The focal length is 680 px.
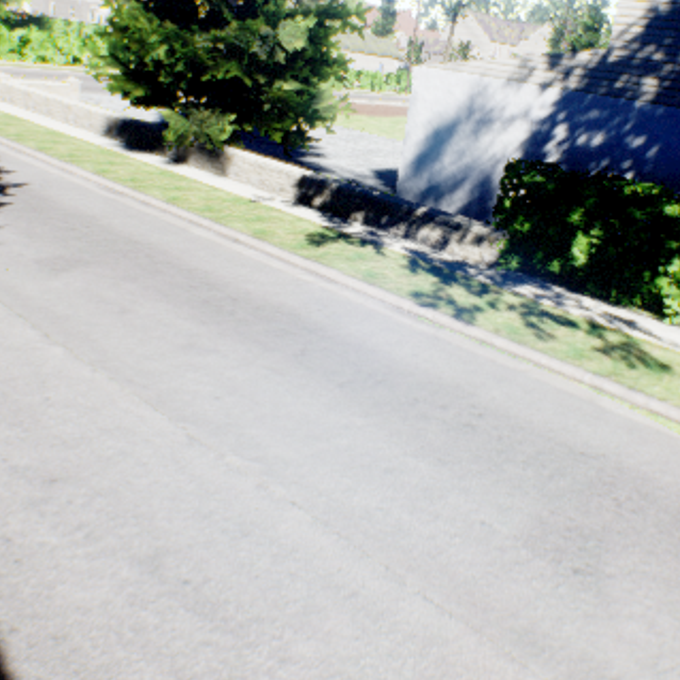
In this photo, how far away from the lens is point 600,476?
6.83 metres

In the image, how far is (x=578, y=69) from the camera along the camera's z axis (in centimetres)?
1373

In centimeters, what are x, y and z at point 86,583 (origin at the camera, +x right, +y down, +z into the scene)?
(-163, 152, 511)

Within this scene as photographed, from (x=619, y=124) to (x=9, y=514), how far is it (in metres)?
12.9

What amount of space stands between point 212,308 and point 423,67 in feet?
33.2

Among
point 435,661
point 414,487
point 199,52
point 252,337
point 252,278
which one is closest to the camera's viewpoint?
point 435,661

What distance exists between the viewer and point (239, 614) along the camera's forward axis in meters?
4.97

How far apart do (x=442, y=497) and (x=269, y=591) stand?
180 centimetres

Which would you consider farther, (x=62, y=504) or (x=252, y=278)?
(x=252, y=278)

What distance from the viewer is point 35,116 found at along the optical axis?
21.8 meters

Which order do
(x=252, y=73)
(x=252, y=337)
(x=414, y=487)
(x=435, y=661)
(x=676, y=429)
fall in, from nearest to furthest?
(x=435, y=661)
(x=414, y=487)
(x=676, y=429)
(x=252, y=337)
(x=252, y=73)

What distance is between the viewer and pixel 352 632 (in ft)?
16.1

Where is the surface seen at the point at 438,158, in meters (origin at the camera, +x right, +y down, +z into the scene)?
(2.54, -4.69, 16.72)

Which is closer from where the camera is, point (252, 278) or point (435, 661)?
point (435, 661)

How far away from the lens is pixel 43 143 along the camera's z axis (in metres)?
17.9

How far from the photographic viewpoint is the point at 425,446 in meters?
6.99

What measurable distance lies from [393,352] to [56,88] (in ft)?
71.2

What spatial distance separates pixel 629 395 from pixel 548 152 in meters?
8.18

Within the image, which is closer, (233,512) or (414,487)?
(233,512)

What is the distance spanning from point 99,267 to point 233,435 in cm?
486

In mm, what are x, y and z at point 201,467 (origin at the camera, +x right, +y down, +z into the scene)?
(-1145, 1015, 6347)

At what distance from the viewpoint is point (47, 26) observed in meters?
78.1

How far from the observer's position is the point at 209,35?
15.6 metres
